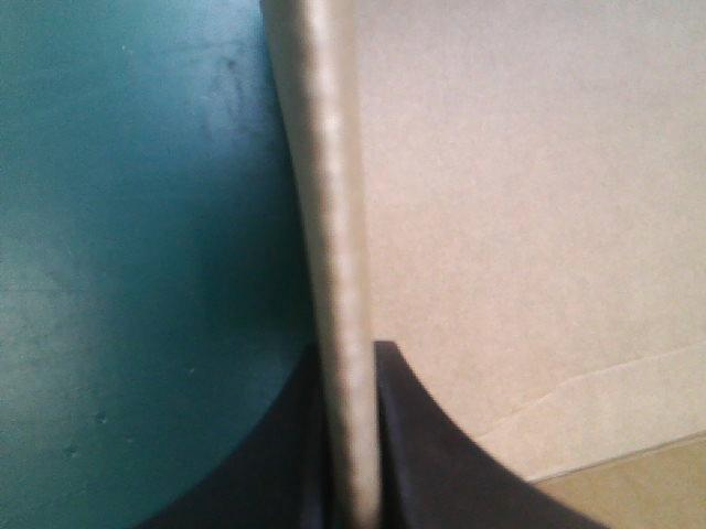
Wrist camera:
Give me the range from the camera to the point at 248,198. [cm]
I'd estimate 16 centimeters.
Depth estimate for the point at 594,140, please. [cm]
Maybe 19 centimeters.
checking depth order, the point at 114,87 or the point at 617,369 nearer the camera?
Looks like the point at 114,87.
Along the viewing direction, how far away is the point at 545,401, in cm?
About 20 centimeters.
